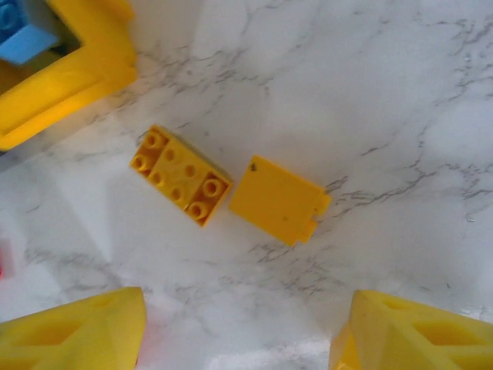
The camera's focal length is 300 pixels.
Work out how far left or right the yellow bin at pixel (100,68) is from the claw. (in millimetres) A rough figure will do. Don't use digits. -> eighty-six millimetres left
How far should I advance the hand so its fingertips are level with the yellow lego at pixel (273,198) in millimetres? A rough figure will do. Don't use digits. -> sixty-two millimetres
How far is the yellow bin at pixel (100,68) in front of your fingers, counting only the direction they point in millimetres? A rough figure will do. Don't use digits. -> one hundred sixteen millimetres
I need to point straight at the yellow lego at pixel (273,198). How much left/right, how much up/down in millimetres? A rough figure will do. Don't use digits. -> twelve millimetres right and five millimetres up
